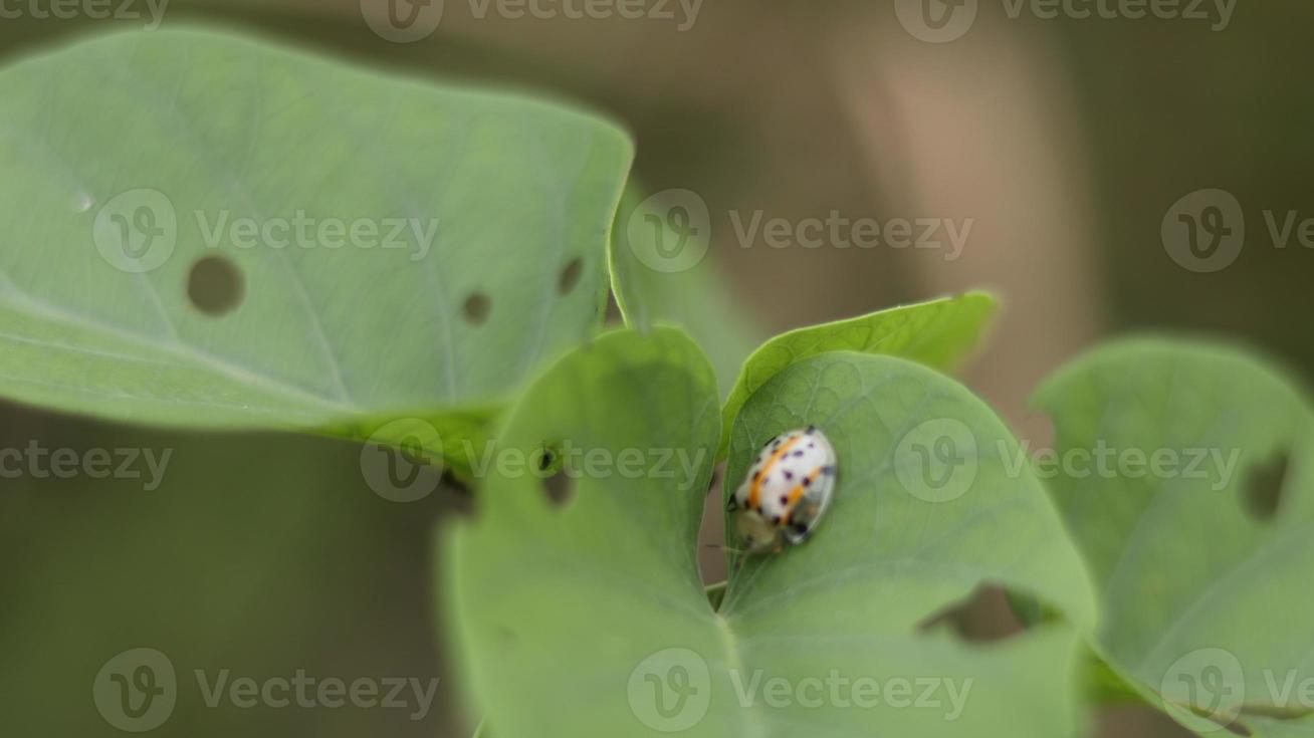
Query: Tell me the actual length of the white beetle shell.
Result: 1 cm
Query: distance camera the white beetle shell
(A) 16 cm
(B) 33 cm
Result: A
